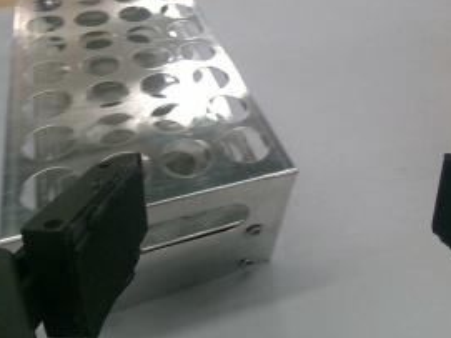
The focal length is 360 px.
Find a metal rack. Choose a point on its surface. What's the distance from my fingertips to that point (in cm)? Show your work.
Where the fingertips would meet: pixel (283, 190), depth: about 11.4 cm
Metal rack: pixel (142, 92), depth: about 16.0 cm
Ahead = object depth - fingertip depth = 16.0 - 11.4 = 4.6 cm
Right of the fingertips: about -5.9 cm
Down from the fingertips: about -4.0 cm
Total distance = sqrt(ahead^2 + right^2 + down^2) = sqrt(4.6^2 + (-5.9)^2 + (-4.0)^2) = 8.5 cm
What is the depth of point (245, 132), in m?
0.149
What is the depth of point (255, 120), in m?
0.155
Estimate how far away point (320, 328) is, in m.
0.171
